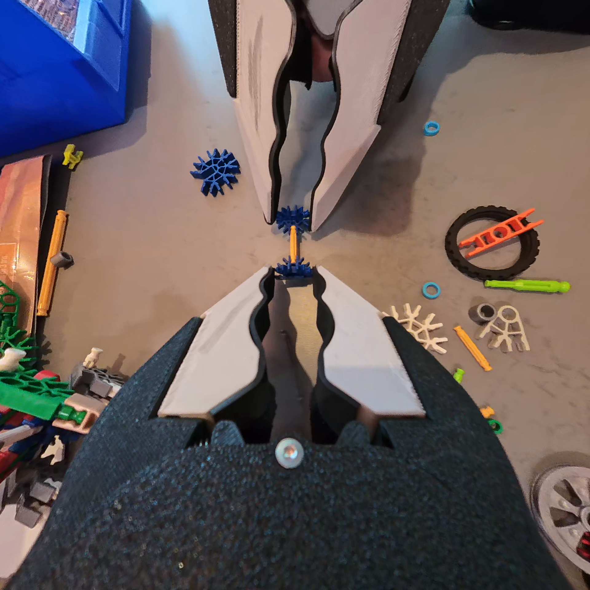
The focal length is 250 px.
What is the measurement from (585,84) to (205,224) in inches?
10.45

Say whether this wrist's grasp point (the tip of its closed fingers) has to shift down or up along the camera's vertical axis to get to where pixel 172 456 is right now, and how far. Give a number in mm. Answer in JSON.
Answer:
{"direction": "down", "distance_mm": 49}

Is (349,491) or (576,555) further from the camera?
(576,555)

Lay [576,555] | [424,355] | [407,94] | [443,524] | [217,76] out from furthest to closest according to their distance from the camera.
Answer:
[217,76] > [407,94] > [576,555] > [424,355] > [443,524]

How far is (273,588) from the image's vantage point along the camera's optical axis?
0.036 meters

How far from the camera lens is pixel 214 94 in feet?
0.691

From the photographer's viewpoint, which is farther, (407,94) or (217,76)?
(217,76)

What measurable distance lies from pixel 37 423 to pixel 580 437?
26.5cm

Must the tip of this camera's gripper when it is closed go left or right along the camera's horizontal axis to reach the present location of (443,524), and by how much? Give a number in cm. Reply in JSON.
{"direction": "right", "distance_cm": 2.5}

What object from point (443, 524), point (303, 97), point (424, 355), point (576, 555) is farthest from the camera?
point (303, 97)

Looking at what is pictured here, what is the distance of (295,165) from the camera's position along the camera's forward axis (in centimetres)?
18.0

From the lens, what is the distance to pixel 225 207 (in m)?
0.182

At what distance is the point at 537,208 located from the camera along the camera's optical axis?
145 millimetres

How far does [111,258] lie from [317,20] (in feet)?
0.638

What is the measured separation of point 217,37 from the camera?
0.358ft

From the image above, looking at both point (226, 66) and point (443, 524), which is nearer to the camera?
point (443, 524)

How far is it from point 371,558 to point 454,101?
0.789ft

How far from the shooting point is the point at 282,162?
183mm

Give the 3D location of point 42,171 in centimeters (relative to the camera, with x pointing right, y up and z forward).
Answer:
(-20.1, 9.9, 19.7)

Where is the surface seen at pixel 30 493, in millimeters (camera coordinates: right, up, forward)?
(-128, -96, 120)

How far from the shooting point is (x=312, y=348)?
0.148 m

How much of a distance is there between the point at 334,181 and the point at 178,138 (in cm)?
15.5

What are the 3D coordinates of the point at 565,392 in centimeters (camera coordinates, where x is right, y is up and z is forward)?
(13.4, -4.8, 12.2)

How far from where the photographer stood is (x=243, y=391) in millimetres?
68

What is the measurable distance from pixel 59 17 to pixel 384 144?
0.967ft

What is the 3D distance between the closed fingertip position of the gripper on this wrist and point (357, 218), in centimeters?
5.5

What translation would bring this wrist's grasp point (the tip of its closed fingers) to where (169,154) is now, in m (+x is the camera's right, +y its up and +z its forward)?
(-0.103, 0.100, 0.051)
